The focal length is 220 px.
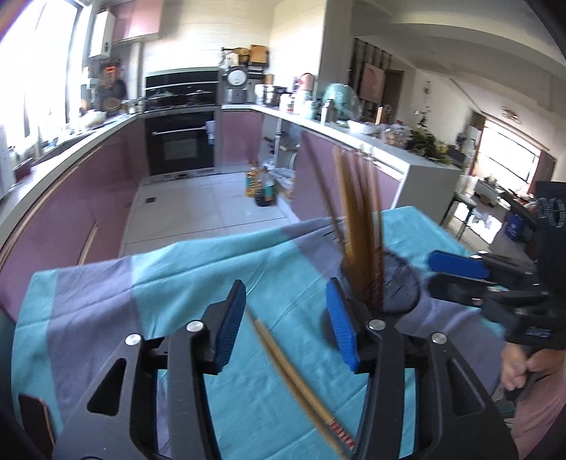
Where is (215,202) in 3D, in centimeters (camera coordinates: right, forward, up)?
(-61.5, 183.9, 23.4)

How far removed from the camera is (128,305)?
0.202 meters

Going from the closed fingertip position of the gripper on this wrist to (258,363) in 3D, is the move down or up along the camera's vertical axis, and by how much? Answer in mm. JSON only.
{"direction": "down", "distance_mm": 104}

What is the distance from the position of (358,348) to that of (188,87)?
264.7cm

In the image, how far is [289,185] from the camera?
1.643 meters

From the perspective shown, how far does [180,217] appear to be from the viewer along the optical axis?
1.612 meters

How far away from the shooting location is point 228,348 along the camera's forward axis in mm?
78

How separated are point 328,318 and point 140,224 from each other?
1714 mm

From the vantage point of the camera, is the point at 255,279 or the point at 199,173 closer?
the point at 255,279

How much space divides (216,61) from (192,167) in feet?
4.516

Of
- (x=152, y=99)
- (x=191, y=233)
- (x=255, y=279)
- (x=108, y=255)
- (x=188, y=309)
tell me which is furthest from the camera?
(x=152, y=99)

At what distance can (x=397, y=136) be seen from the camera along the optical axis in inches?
35.10

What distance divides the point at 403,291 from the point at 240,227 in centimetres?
141.0

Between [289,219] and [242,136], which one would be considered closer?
[289,219]

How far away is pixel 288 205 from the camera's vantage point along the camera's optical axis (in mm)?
1713

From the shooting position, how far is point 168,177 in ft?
6.763

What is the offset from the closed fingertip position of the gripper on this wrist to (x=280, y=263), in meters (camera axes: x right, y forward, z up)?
(-0.007, 0.183, -0.015)

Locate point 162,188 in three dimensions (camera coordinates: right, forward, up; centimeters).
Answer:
(-125.0, 195.1, 41.3)

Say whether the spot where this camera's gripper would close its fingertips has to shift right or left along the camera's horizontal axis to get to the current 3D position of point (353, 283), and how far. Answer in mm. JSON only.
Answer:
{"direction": "right", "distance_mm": 65}

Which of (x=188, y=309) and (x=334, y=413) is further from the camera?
(x=188, y=309)

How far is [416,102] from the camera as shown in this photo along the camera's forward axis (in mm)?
3345

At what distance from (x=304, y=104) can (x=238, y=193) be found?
3.335 feet

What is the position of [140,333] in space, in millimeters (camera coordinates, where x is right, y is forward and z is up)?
(-165, 187, -118)

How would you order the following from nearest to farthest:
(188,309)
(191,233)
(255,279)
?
1. (188,309)
2. (255,279)
3. (191,233)

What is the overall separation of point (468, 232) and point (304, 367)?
3.587 metres

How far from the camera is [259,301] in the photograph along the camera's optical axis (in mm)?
261

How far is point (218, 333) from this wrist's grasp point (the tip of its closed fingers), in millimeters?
62
